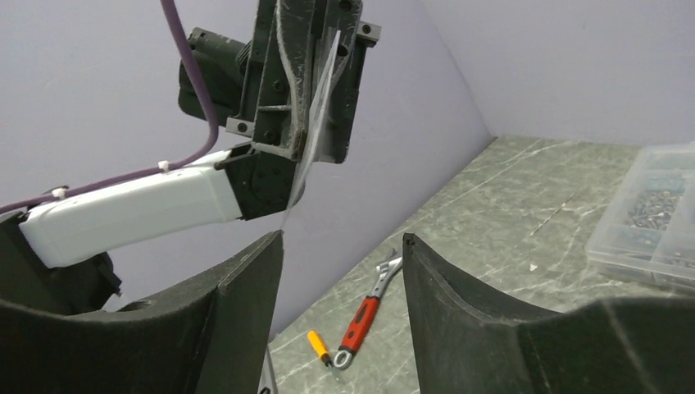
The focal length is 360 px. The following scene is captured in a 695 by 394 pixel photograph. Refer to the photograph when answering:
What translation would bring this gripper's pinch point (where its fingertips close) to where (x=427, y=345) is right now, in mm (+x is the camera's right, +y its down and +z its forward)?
(26, 22, -53)

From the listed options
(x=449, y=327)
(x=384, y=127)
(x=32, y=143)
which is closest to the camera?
(x=449, y=327)

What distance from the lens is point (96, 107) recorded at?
1.872 feet

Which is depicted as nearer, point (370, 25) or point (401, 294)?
point (370, 25)

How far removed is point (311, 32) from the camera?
19.6 cm

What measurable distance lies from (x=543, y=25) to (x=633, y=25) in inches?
5.02

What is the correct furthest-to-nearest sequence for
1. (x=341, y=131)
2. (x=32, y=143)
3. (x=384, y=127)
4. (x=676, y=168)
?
(x=384, y=127)
(x=32, y=143)
(x=676, y=168)
(x=341, y=131)

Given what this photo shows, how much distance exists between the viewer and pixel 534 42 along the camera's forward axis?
0.584 meters

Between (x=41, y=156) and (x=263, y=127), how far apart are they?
56.1 cm

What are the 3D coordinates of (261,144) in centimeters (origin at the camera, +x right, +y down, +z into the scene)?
(-5.5, -3.0, 21.0)

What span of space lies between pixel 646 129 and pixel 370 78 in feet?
1.567

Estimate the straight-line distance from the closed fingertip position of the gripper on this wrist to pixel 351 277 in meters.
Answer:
0.624

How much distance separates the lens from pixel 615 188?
52.3 cm

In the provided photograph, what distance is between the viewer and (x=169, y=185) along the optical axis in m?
0.295

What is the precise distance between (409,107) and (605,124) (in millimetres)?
364

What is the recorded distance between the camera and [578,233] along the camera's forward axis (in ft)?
1.645

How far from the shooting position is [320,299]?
2.492ft

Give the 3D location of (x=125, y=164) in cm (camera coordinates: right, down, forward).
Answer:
(-39.0, -5.3, 60.3)

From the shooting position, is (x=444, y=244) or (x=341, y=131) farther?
(x=444, y=244)

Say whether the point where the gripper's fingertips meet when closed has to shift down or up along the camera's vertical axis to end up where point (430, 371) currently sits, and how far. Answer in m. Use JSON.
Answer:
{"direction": "down", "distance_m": 0.027}

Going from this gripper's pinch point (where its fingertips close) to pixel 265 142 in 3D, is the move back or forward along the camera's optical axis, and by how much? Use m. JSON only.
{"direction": "forward", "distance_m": 0.066}

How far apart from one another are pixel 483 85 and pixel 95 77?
0.727m

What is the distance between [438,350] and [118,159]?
2.200 ft

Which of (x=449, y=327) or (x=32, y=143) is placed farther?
(x=32, y=143)

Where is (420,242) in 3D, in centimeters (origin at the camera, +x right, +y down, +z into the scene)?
(2.4, 1.7, 12.8)

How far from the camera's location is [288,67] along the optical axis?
0.586ft

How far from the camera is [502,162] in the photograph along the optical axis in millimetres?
746
